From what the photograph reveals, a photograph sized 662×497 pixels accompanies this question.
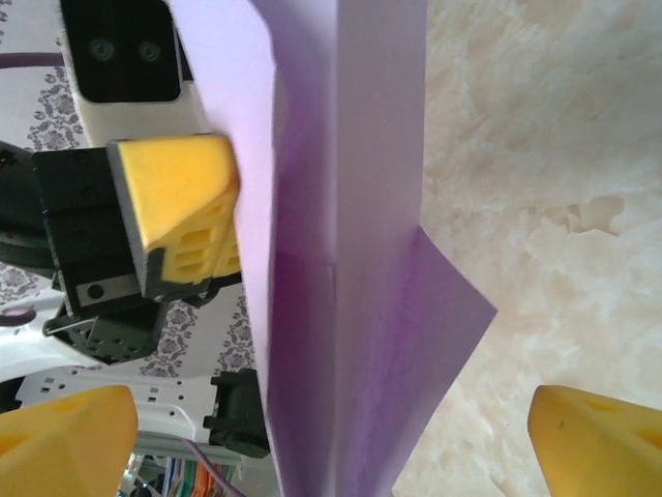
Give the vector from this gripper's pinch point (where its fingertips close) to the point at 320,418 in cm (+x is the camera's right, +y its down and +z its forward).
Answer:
(-0.3, 0.5, 0.5)

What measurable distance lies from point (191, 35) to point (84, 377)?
16.97 inches

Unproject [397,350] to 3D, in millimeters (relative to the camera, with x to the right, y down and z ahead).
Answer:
(17, 25, 105)

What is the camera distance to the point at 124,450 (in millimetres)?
89

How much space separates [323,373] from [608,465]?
0.057 meters

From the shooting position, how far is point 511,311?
12.07 inches

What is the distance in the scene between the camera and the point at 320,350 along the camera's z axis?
95 millimetres

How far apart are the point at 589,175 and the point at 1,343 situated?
44.5 centimetres

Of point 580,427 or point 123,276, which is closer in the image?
point 580,427

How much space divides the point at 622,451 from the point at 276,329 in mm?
71

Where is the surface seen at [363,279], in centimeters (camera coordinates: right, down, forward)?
(0.8, 0.6, 9.6)

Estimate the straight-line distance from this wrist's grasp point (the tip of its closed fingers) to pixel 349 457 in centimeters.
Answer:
1.9

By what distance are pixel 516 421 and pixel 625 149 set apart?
0.633 ft

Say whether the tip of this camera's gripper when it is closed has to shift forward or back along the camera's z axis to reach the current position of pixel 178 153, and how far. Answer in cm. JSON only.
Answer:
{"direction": "forward", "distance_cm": 2.1}

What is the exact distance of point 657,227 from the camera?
229 mm

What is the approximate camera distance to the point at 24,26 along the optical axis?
2.033 feet

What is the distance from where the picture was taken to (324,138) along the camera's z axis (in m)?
0.083

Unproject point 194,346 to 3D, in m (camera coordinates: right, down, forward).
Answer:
(-0.259, 0.177, 0.772)

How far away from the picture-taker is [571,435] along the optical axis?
79 millimetres

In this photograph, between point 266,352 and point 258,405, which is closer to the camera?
point 266,352

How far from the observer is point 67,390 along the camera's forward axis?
1.356 ft

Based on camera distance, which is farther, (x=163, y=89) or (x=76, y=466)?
(x=163, y=89)

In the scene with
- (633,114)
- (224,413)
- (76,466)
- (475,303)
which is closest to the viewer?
(76,466)

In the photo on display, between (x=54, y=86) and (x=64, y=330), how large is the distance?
0.542m

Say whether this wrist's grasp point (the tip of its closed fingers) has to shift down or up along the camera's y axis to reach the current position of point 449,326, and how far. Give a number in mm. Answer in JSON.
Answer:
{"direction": "up", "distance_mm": 17}

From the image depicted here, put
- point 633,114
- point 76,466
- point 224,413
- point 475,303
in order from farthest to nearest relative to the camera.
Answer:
point 224,413, point 633,114, point 475,303, point 76,466

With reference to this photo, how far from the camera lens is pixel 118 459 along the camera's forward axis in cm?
8.7
